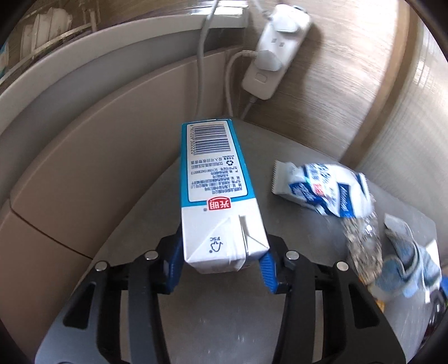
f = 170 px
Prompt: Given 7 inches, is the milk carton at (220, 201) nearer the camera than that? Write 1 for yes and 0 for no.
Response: 1

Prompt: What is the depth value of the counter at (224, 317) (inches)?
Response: 4.1 inches

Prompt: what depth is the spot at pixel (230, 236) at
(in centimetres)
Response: 8.0 centimetres

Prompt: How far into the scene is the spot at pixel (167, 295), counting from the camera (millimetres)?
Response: 111 millimetres

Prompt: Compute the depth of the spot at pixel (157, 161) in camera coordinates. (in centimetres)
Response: 17.6 centimetres

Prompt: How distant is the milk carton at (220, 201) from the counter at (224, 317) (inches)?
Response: 3.7 inches

